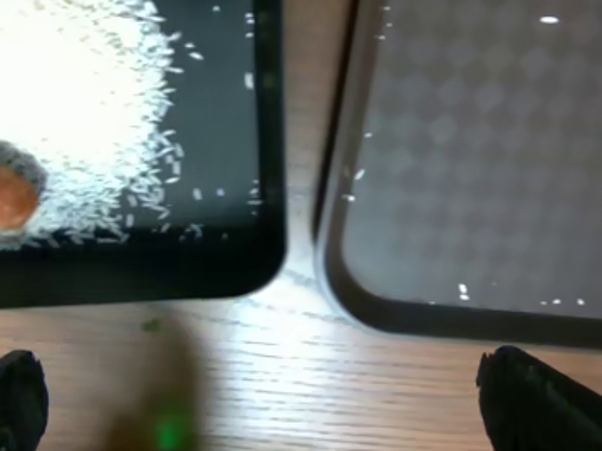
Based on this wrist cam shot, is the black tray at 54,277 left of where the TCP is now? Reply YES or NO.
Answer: YES
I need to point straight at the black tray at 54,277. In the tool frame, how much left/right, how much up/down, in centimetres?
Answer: Shift 10 centimetres left and 8 centimetres down.
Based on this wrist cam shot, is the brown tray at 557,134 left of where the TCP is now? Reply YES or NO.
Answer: NO
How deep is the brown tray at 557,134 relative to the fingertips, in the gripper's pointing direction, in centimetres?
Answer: 17 centimetres more.
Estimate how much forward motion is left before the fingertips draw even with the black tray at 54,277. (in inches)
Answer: Looks like 5 inches.
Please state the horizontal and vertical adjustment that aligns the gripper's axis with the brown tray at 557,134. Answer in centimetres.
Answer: It's 14 centimetres right and 2 centimetres down.
